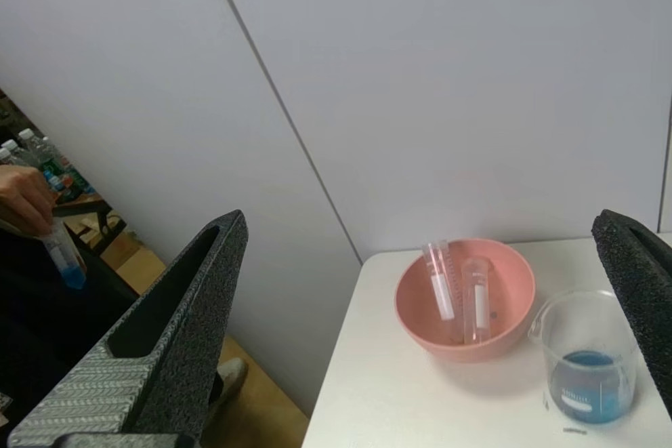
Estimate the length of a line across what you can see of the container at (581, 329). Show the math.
Physical size ≈ 12.2 cm
Opposite edges: (566, 291), (611, 419)
Size in pixels = √((611 − 566)² + (419 − 291)²) = 136 px
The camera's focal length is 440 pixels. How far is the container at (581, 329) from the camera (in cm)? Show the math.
Distance = focal length × physical size ÷ size in pixels = 440 × 12.2 ÷ 136 = 39.5 cm
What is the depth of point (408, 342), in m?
0.537
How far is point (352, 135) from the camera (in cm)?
51.8
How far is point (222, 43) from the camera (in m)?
0.461
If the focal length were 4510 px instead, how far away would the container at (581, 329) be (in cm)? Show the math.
Distance = focal length × physical size ÷ size in pixels = 4510 × 12.2 ÷ 136 = 404.6 cm
